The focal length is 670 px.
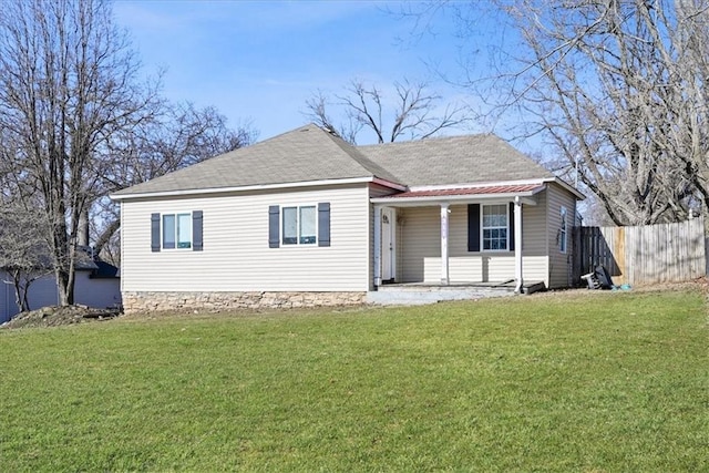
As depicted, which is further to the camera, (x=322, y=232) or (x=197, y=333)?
(x=322, y=232)

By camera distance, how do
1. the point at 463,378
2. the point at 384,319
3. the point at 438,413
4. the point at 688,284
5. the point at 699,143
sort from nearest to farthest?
the point at 438,413, the point at 463,378, the point at 699,143, the point at 384,319, the point at 688,284

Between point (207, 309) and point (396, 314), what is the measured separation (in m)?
7.32

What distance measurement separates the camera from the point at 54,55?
2133cm

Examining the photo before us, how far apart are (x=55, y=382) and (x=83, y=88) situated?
16.8 metres

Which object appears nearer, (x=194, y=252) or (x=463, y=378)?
(x=463, y=378)

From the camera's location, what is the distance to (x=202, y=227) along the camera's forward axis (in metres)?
18.0

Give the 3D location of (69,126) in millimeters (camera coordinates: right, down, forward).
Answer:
(-9453, -3634, 22062)

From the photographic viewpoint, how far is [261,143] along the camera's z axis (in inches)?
798

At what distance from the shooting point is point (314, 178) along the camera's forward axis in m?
16.4

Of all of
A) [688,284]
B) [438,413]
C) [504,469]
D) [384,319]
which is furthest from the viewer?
[688,284]

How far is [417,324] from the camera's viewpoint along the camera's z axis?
34.4 feet

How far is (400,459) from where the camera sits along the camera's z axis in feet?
15.6

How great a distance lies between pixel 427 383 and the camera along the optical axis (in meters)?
6.73

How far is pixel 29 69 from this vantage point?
69.1 feet

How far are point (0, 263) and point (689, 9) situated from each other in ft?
64.9

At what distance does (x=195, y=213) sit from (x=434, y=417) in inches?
532

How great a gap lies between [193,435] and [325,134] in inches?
592

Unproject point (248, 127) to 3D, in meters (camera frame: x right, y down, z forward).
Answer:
(-5.96, -6.11, 37.50)

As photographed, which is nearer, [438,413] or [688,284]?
[438,413]

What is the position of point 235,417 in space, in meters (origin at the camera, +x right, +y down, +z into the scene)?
(-1.06, 1.60, 5.90)

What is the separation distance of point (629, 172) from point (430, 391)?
63.1 ft

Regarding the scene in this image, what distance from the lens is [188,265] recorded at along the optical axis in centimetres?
1819
